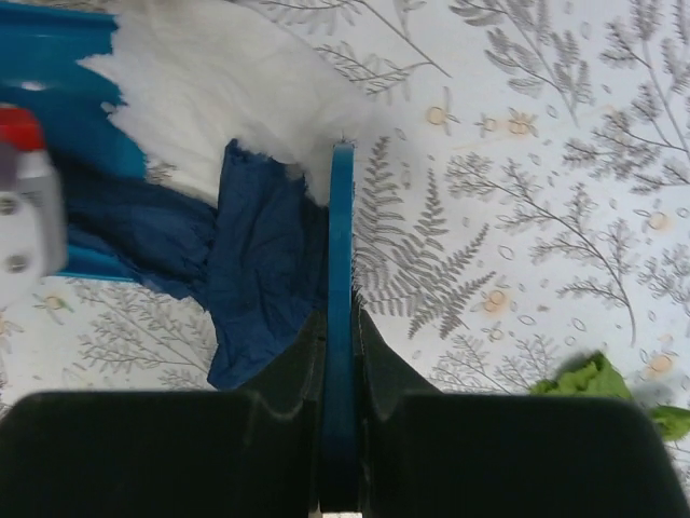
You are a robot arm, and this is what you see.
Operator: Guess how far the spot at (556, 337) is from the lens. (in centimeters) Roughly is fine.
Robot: Maybe 25 cm.
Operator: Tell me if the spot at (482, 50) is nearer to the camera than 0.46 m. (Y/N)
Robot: Y.
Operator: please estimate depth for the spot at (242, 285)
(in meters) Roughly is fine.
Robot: I'd say 0.23 m.
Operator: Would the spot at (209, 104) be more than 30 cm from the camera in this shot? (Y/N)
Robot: N.
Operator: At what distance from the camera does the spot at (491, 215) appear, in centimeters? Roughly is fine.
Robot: 22 cm from the camera.
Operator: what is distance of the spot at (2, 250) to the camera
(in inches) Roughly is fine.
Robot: I'd say 5 in.
